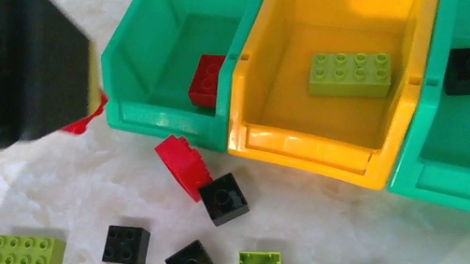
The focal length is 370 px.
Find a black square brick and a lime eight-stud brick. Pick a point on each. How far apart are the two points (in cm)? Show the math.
Black square brick: at (223, 199), depth ≈ 30.0 cm
Lime eight-stud brick: at (349, 74), depth ≈ 31.0 cm
Offset in the image plane ≈ 15.2 cm
Depth offset = 31.0 − 30.0 = 1.0 cm
Distance = √(offset in the image plane² + depth offset²) = √(15.2² + 1.0²) = 15.2 cm
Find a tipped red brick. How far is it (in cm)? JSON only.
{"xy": [183, 165], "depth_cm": 27.4}
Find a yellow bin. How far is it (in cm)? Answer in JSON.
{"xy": [309, 151], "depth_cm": 27.6}
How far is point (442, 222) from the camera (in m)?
0.270
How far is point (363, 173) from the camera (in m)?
0.261
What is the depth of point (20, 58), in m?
0.139
